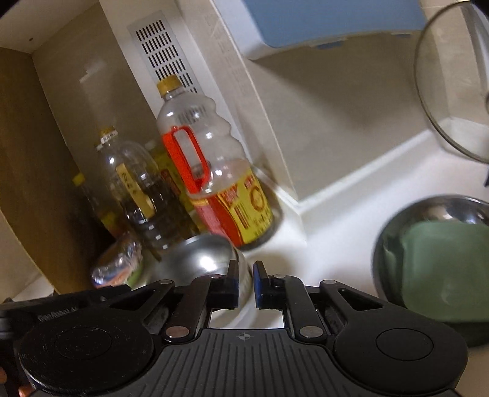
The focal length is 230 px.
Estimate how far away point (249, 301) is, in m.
0.213
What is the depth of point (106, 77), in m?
0.435
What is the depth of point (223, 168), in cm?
32.0
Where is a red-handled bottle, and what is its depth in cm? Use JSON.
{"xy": [226, 194], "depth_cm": 31.9}
